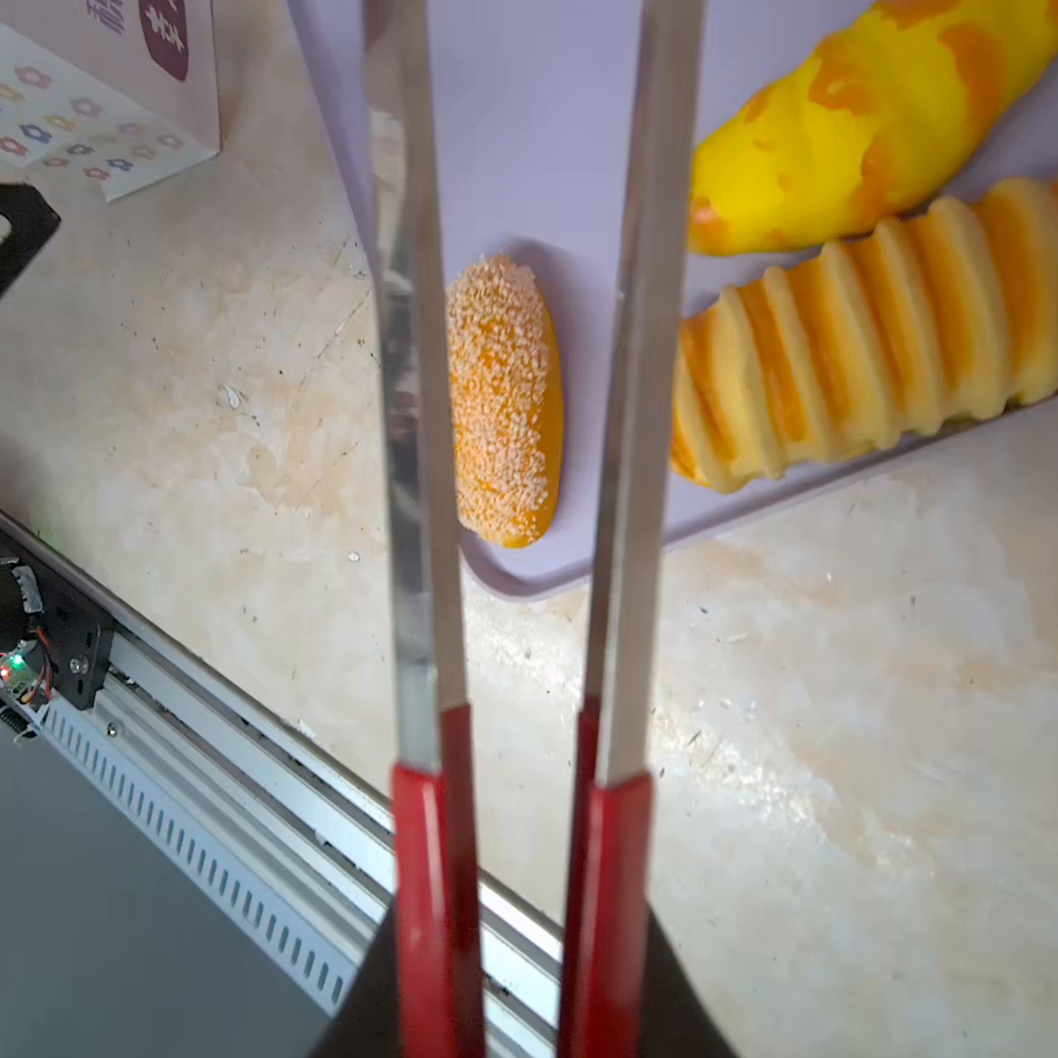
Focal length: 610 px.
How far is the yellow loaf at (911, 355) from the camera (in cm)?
17.7
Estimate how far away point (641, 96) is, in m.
0.056
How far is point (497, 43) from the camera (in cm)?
27.5
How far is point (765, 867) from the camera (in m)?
0.243
